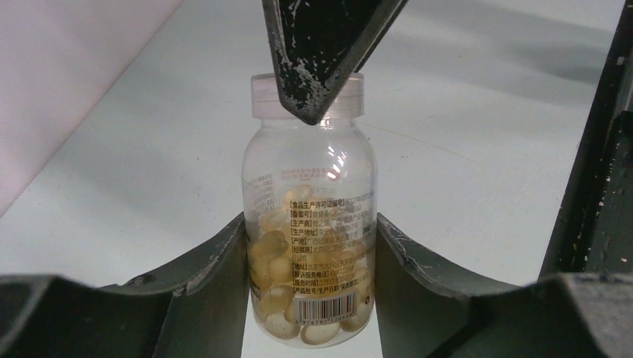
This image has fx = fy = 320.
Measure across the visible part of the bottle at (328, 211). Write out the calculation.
Physical size ≈ 4.8 cm
Edge pixels: (244, 211), (375, 211)
Size in the image = 375 - 244 = 131 px
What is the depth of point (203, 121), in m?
0.50
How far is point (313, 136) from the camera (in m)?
0.11
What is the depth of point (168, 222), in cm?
44.1
